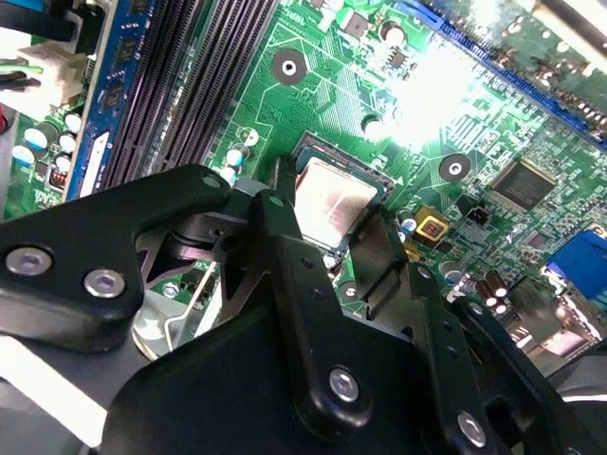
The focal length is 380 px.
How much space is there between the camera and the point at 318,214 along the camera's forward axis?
152 mm

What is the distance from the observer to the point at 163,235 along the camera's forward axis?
0.309 feet

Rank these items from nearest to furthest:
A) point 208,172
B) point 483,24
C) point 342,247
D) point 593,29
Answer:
point 593,29
point 483,24
point 208,172
point 342,247

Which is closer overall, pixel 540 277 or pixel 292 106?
pixel 292 106

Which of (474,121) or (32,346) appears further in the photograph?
(474,121)

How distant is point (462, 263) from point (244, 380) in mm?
140

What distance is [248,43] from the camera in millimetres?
124

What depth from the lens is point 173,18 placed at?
0.117 m

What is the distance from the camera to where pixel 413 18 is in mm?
120

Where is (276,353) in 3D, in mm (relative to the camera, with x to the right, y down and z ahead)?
(-5, 24, 70)

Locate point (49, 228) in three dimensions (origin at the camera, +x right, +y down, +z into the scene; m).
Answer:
(-0.047, 0.001, 0.070)

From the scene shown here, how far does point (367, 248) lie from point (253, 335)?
8.3cm

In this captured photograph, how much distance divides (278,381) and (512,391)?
69 mm

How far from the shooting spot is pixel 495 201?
15.6 centimetres

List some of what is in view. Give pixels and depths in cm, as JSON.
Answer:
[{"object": "cpu", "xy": [332, 201], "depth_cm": 14.8}]

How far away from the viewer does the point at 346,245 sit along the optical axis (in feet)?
0.531

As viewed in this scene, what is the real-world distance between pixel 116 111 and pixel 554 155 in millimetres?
162

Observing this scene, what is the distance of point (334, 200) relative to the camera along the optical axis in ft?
0.486
